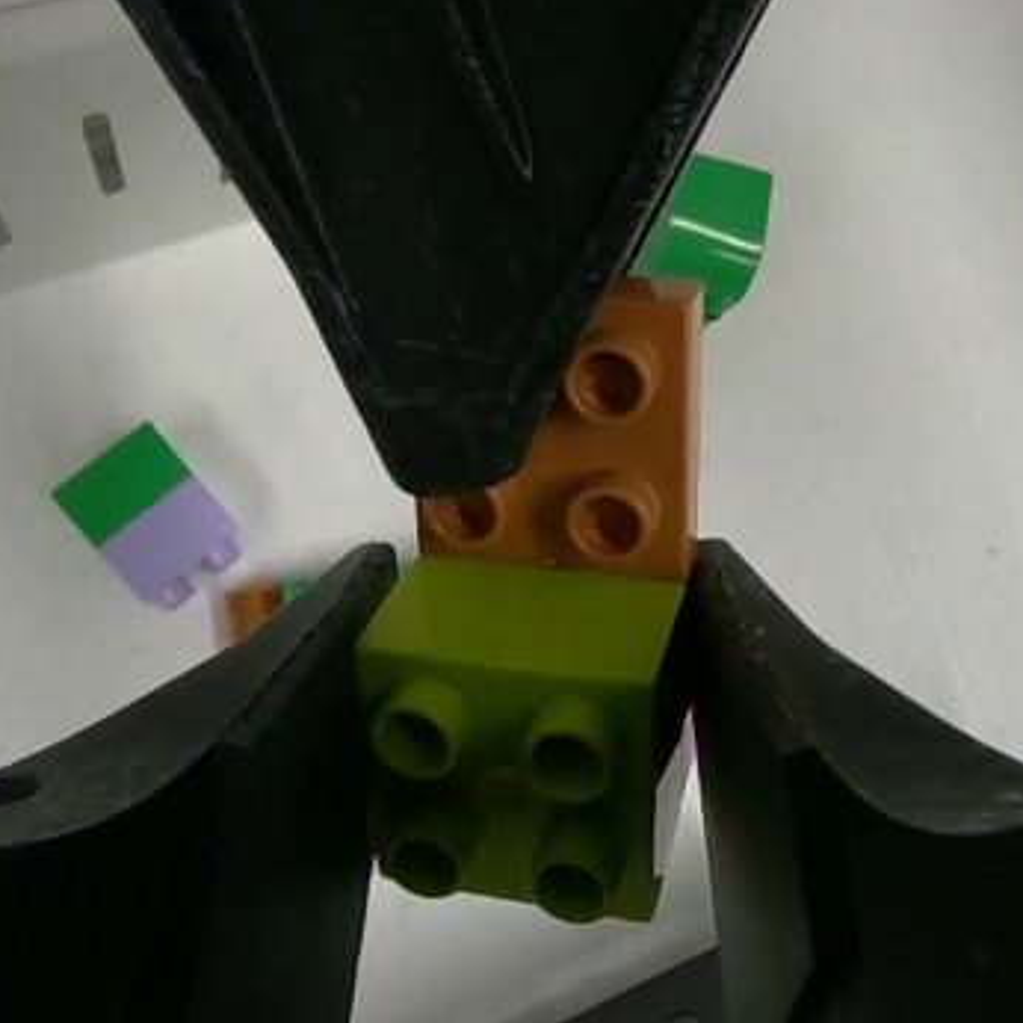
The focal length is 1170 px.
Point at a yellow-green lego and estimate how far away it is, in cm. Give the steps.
Position in the image: (521, 722)
Edge pixels: (502, 896), (534, 570)
Span in pixels = √((534 − 502)² + (896 − 570)²) = 328 px
True span ≈ 3.4 cm
Depth = focal length × true span / span in pixels = 1170 × 3.4 / 328 = 12.1 cm
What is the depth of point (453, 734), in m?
0.114
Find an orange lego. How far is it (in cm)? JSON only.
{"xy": [595, 442], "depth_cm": 12.6}
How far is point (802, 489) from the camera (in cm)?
39.7
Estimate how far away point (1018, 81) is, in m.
0.458
